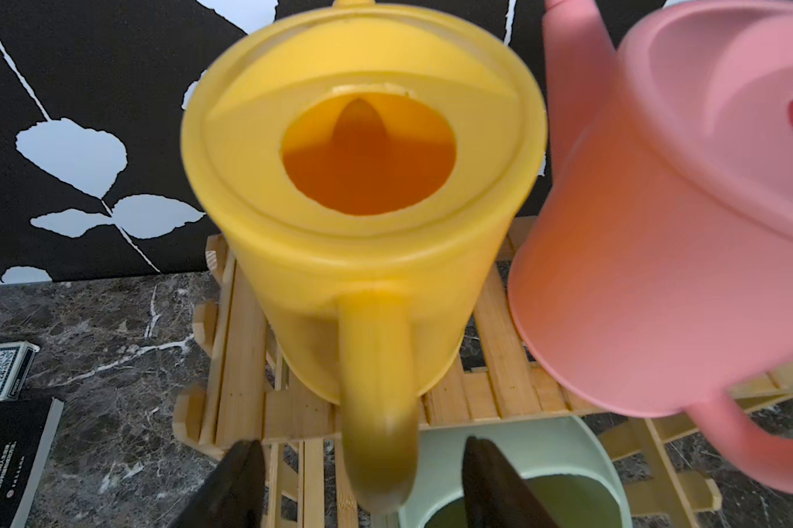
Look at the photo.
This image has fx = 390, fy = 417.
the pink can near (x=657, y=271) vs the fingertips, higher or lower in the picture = higher
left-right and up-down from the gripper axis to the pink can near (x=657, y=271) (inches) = right by 3.3 / up by 1.2
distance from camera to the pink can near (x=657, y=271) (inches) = 4.3
